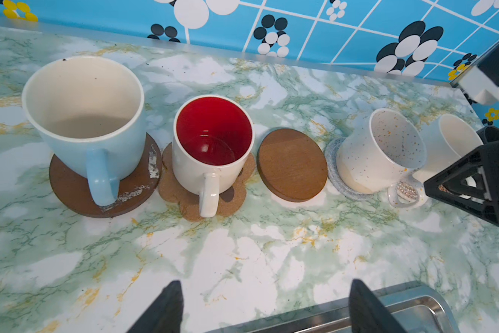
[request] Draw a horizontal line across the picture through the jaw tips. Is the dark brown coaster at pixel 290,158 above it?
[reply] Yes
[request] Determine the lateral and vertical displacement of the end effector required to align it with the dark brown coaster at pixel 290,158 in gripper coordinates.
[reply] Right: 0.045 m; down: 0.093 m
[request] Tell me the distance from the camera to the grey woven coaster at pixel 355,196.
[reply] 0.387 m
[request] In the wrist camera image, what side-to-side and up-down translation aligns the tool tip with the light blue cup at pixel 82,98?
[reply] Left: 0.175 m; up: 0.019 m
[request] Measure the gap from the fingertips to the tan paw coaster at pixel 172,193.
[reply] 0.240 m
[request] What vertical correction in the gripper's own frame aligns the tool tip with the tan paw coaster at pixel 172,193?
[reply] Down: 0.095 m
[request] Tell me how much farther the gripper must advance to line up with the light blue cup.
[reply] 0.179 m
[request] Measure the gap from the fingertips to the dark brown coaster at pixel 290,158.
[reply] 0.289 m
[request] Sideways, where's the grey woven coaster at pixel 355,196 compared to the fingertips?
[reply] Right: 0.145 m
